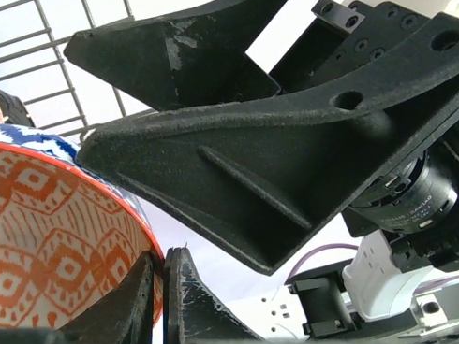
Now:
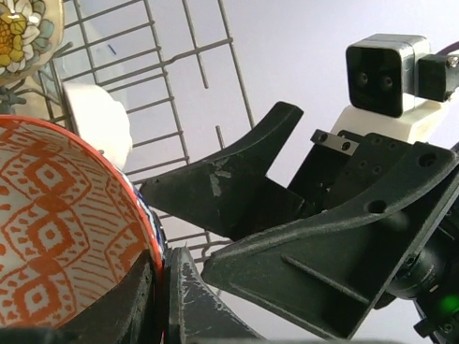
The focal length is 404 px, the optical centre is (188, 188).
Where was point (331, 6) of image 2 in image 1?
out of view
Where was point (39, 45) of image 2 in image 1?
out of view
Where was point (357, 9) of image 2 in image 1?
out of view
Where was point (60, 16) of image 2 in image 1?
out of view
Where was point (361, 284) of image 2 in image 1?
moved
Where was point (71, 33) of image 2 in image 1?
out of view
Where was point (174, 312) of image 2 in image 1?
on the gripper
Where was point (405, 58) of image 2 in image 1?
out of view
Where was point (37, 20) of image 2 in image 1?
out of view
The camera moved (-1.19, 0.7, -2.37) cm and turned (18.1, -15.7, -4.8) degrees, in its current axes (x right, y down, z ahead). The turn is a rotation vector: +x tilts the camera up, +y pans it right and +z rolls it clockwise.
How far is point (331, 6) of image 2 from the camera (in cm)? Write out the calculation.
Same point in image 1: out of view, so can't triangulate
Depth by eye ≈ 62.7 cm
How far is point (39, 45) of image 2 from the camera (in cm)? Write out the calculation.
Same point in image 1: out of view, so can't triangulate
Depth by eye ≈ 28.2 cm
